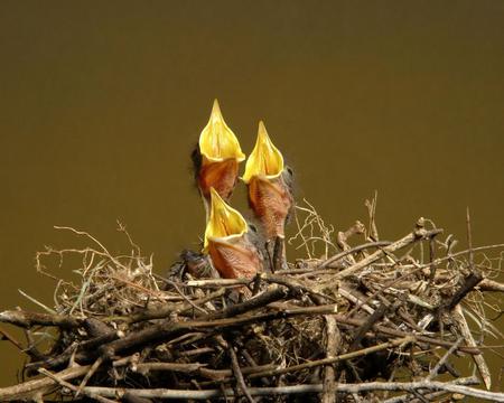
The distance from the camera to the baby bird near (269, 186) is 22.1 in.
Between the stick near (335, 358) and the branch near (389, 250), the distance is 2.4 in.
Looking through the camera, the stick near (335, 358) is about 19.1 in away.
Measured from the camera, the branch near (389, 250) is 21.0 in away.
